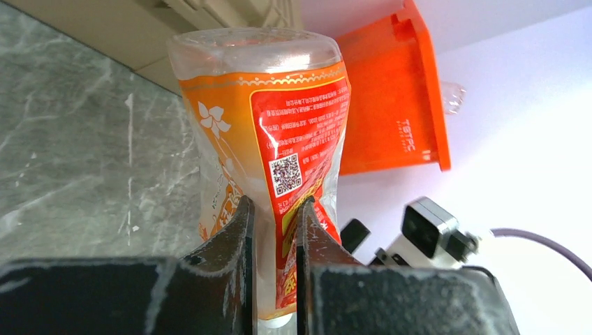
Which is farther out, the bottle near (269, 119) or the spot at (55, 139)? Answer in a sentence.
The spot at (55, 139) is deeper.

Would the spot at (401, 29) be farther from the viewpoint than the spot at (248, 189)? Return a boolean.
true

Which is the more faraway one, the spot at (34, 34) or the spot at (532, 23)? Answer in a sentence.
The spot at (532, 23) is further away.

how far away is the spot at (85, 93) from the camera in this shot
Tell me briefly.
About 337 mm.

